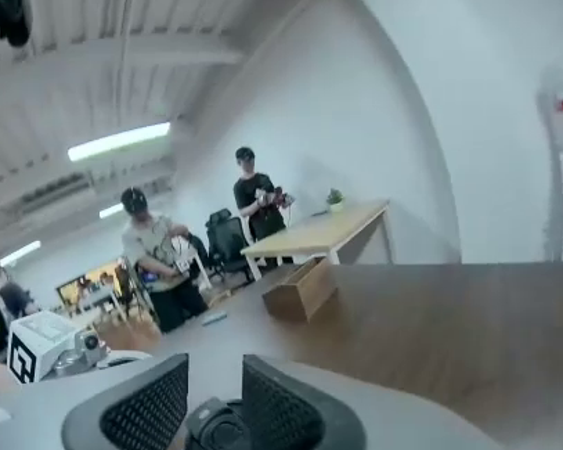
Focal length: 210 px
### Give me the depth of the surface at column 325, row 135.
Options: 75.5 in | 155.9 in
75.5 in

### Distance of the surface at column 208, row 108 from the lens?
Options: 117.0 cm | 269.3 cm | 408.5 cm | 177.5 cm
269.3 cm

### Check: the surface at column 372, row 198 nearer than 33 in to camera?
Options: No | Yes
No

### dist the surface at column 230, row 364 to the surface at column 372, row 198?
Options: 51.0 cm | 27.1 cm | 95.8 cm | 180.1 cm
180.1 cm

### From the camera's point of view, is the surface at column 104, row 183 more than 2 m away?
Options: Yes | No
Yes

